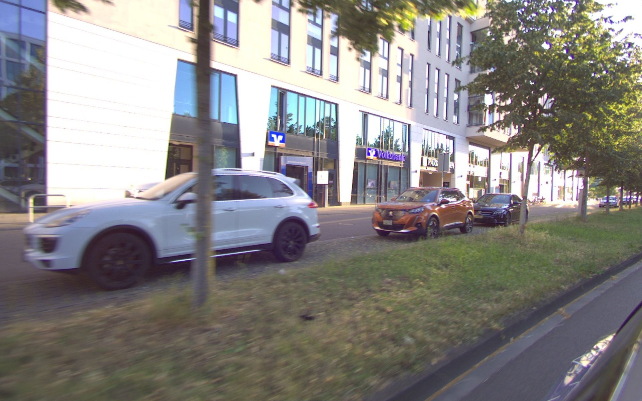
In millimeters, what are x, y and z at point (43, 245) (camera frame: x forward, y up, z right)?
(4200, -589, -3455)

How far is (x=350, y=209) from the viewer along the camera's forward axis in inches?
763

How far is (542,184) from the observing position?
5896cm

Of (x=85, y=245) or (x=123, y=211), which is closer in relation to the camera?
(x=85, y=245)

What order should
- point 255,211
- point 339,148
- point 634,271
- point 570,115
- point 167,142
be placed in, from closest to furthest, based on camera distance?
point 255,211 < point 634,271 < point 570,115 < point 167,142 < point 339,148

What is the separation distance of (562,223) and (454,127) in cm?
2307

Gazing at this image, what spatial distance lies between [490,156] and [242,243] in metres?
44.0

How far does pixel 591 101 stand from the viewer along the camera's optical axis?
28.1ft

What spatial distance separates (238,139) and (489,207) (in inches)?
495

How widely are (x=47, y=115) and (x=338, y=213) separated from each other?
41.5ft

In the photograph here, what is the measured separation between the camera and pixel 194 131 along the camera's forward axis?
16.2 meters

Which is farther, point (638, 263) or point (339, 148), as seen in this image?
point (339, 148)

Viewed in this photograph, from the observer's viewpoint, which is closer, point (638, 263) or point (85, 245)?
point (85, 245)

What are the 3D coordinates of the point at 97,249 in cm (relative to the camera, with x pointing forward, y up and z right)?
(422, -65, -279)

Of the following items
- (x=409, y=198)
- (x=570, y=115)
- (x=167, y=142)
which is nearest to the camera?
(x=570, y=115)

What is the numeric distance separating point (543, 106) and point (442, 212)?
12.0 ft

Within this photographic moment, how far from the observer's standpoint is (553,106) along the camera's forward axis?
28.6 ft

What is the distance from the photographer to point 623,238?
403 inches

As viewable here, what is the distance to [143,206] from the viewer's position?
4664mm

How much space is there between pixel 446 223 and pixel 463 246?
276 cm

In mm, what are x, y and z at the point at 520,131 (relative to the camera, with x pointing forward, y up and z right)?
(9907, 1870, 6082)

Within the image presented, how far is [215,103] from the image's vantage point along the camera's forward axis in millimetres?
3220

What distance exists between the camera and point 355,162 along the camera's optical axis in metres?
24.6
